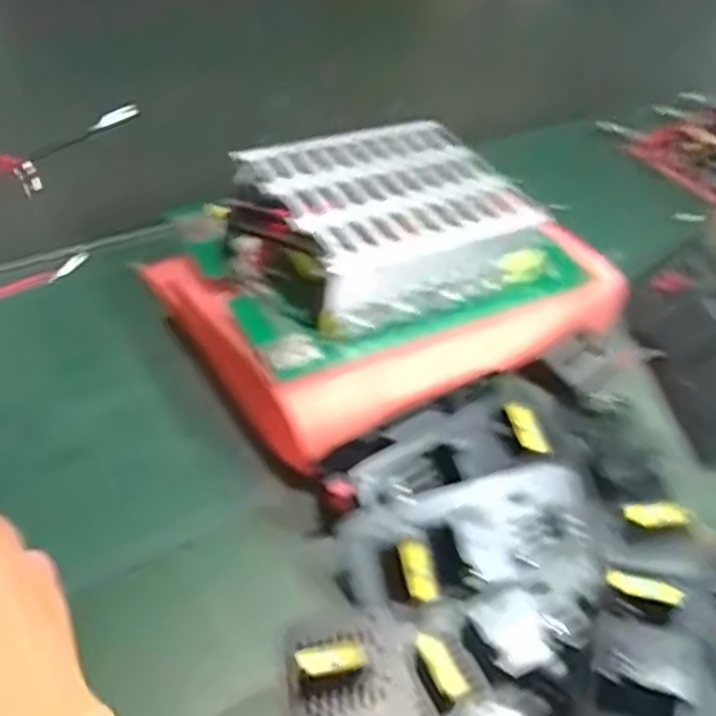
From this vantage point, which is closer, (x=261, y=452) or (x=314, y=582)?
(x=314, y=582)

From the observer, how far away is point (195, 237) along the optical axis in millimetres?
524

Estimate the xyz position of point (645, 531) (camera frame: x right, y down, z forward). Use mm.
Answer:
(165, 100, 438)

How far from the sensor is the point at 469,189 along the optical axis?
0.519 meters

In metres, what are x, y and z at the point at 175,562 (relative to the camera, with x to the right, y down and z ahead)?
(-0.101, 0.113, 0.423)

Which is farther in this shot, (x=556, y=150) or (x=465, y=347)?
(x=556, y=150)

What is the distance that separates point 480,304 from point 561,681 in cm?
23.6

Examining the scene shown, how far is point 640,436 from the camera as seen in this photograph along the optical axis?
49.3cm

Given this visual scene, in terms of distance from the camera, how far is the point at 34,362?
483 millimetres

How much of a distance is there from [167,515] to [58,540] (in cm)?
6.1

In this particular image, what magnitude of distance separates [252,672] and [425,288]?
244 millimetres

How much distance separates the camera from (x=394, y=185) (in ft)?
1.682

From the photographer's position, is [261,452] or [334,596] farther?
[261,452]

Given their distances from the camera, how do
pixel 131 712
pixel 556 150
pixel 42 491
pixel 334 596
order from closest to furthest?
pixel 131 712, pixel 334 596, pixel 42 491, pixel 556 150

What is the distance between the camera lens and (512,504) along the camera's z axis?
0.434 meters

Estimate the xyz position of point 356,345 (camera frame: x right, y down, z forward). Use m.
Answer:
(-0.001, -0.008, 0.468)

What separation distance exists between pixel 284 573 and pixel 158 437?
124mm

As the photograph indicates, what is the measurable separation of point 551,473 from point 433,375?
0.315ft

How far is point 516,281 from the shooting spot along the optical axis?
1.713ft

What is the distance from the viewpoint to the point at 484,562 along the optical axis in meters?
0.399

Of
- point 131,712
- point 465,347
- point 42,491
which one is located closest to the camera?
point 131,712

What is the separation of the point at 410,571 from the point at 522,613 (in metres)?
0.059

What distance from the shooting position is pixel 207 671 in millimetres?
375
